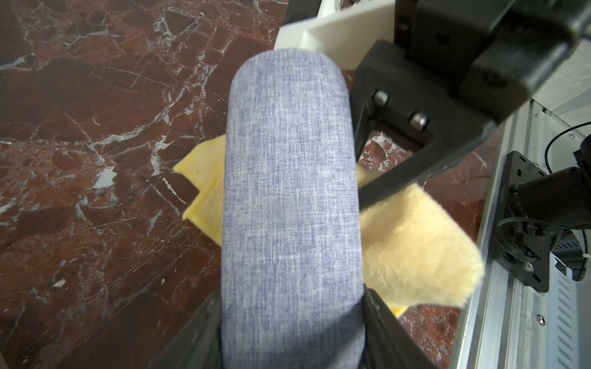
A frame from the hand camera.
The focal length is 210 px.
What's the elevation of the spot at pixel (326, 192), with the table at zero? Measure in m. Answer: 0.124 m
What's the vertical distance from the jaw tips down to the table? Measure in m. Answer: 0.092 m
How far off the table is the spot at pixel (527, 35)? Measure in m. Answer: 0.173 m
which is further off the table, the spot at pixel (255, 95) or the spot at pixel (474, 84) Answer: the spot at pixel (474, 84)
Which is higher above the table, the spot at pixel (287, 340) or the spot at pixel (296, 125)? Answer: the spot at pixel (296, 125)
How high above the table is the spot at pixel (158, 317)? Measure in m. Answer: 0.000 m
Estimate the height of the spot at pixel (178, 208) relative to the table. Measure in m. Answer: 0.000 m
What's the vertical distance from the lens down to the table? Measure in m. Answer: 0.197 m
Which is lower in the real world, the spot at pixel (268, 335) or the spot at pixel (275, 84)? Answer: the spot at pixel (268, 335)
